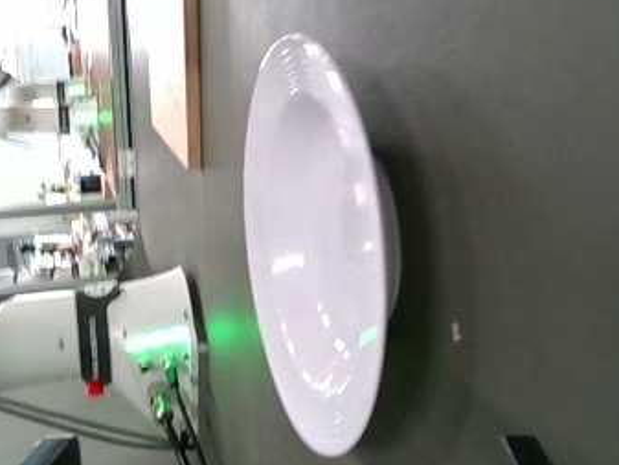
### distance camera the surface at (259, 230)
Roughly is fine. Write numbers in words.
Eighteen inches

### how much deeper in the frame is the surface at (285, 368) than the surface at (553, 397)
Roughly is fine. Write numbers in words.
Eight inches

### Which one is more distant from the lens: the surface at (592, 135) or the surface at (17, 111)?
The surface at (17, 111)

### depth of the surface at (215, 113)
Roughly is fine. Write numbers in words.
Twenty-eight inches

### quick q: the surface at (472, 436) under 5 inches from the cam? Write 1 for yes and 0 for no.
0

